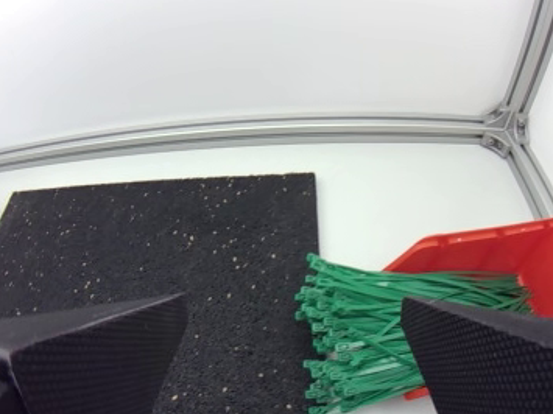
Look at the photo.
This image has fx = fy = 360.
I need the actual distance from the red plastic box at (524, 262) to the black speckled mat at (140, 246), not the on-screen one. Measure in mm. approx. 514 millimeters
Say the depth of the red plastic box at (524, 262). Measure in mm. approx. 363 millimeters
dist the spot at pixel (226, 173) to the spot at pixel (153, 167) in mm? approx. 138 millimeters
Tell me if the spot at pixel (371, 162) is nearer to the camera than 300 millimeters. no
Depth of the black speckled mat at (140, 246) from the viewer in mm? approx. 473 millimeters
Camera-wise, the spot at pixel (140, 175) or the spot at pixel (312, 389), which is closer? the spot at pixel (312, 389)
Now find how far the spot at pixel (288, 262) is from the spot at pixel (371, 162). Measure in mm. approx. 227 millimeters
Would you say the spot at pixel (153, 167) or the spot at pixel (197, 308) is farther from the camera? the spot at pixel (153, 167)
